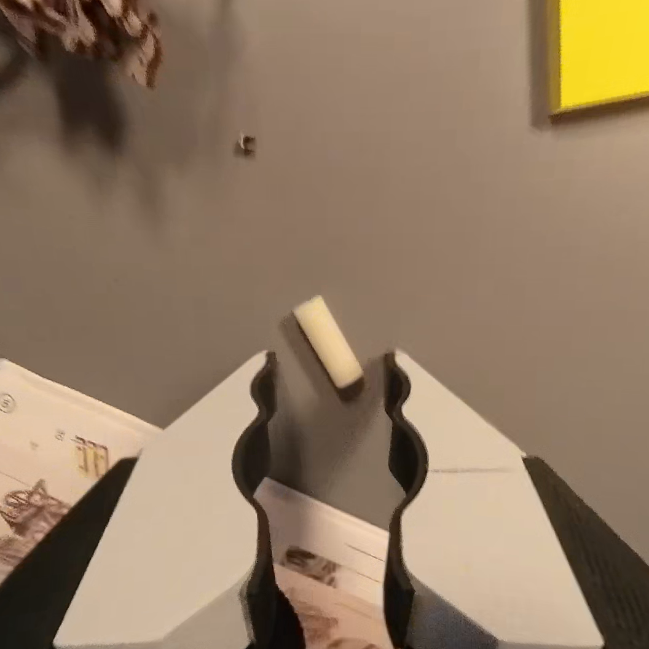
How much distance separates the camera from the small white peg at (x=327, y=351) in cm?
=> 15.1
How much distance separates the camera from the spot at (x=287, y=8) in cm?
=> 14.3
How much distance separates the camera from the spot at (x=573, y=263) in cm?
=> 14.6
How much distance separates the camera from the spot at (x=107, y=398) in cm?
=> 16.5
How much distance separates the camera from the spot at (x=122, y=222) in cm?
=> 15.5
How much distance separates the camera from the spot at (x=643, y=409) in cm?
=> 15.0
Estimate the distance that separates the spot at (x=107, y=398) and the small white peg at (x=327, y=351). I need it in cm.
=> 7.7
